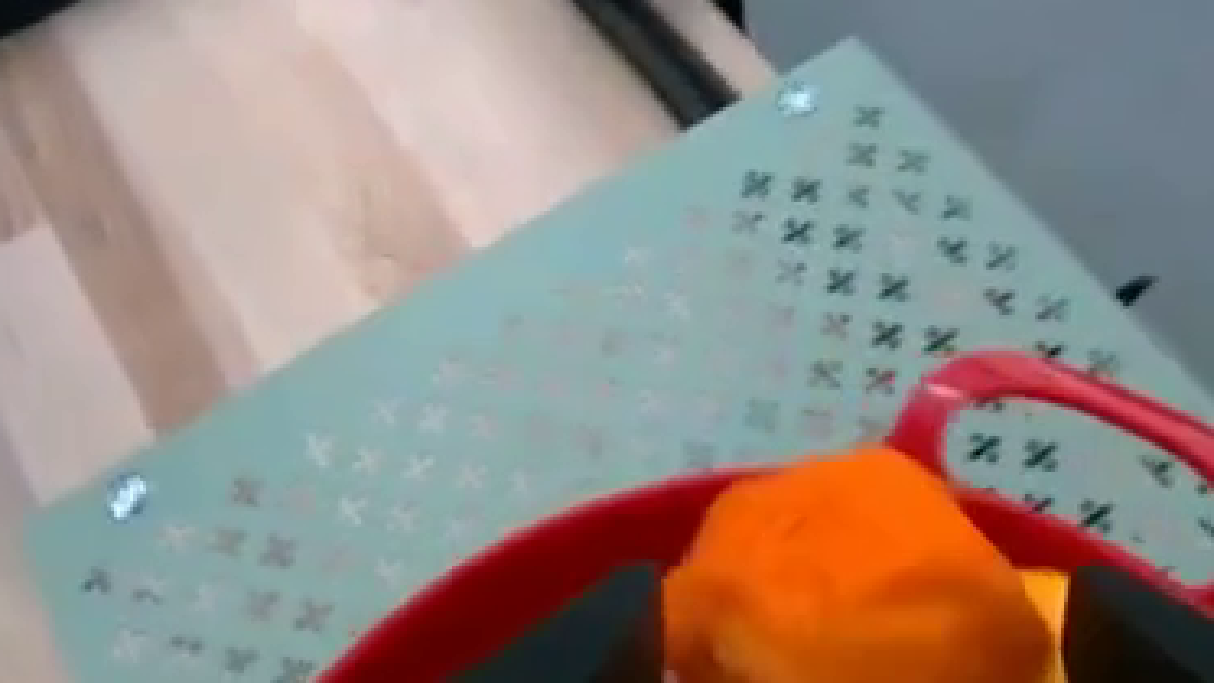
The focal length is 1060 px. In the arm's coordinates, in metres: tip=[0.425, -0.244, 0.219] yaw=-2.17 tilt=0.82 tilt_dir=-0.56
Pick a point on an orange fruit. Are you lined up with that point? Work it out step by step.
Orange fruit: at (847, 626)
Going straight down, the gripper lands at: (873, 610)
Offset right in the picture ≈ -0.003 m
Offset up in the picture ≈ -0.003 m
Picture right, in the arm's axes = (cos(yaw), sin(yaw)) = (cos(-2.17), sin(-2.17)) = (-0.564, -0.826)
Picture up, in the arm's axes = (-sin(yaw), cos(yaw)) = (0.826, -0.564)
Move = offset right * picture right + offset up * picture up = -0.003 * (-0.564, -0.826) + (-0.003) * (0.826, -0.564) = (-0.001, 0.004) m
Goal = tip + move = (0.425, -0.244) + (-0.001, 0.004) = (0.424, -0.240) m
Distance to move = sqrt((-0.001)^2 + 0.004^2) = 0.004 m
Lined up (within 0.02 m)? 0.004 < 0.02, so yes
